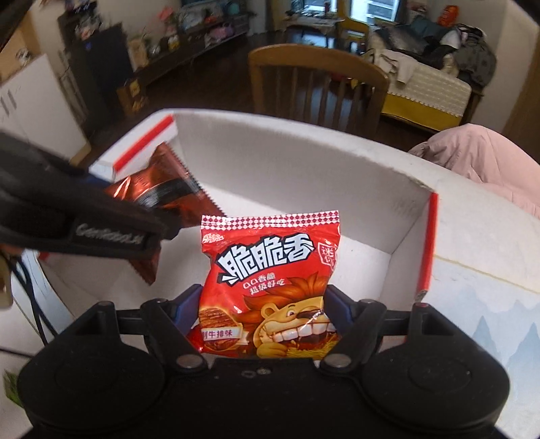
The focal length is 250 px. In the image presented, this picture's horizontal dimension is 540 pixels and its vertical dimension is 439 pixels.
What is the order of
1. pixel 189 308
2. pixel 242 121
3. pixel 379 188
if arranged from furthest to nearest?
pixel 242 121, pixel 379 188, pixel 189 308

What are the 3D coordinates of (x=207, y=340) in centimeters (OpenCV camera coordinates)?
(-3.0, 5.6, 11.7)

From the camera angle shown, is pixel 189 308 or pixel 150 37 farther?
pixel 150 37

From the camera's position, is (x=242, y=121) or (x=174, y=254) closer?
(x=242, y=121)

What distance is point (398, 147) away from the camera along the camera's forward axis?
4.856ft

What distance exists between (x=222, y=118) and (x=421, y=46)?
2.309 metres

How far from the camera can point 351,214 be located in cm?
24.8

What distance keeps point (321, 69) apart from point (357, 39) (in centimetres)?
362.7

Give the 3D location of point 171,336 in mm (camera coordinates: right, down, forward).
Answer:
(-28, 32, 66)

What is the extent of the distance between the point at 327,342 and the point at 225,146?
21.9cm

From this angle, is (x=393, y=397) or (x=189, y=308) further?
(x=189, y=308)

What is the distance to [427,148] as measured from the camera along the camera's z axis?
1.757ft

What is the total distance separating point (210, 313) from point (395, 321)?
0.089 meters

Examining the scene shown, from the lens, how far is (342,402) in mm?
43

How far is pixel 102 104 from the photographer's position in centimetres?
163.9

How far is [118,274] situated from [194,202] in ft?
0.488

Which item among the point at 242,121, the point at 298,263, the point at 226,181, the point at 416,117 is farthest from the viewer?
the point at 416,117

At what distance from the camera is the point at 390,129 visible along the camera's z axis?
1.586 meters

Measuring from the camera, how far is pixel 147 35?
193.2 cm

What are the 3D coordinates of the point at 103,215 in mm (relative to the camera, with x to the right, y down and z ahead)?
(-57, -5, 75)

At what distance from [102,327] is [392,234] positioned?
25.3 cm

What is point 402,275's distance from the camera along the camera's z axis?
0.184 metres

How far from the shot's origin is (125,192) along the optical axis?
0.152 meters
